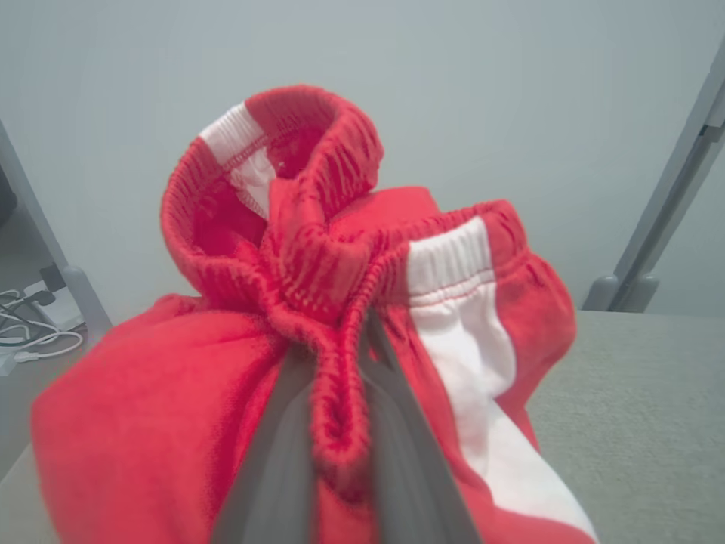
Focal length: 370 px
- Find the distance between the spot at <720, 374> and the camera. [meters] No need to be exact.
- 0.30 m
- Depth to the spot at <673, 512>, please. [meters] No need to be exact.
- 0.21 m
- Which is farther from the spot the photo was taken from, the spot at <602, 245> or the spot at <43, 523>?
- the spot at <602, 245>
- Give the depth of the spot at <282, 51> relative to the camera. [meters] No need to be exact.
- 0.45 m
- Guess how far the spot at <384, 100> is from the lens. [meters] No need to be exact.
- 0.48 m
- Measure the spot at <720, 374> to the spot at <384, 100>, straight line. [meters] No need to be exact.
- 0.44 m
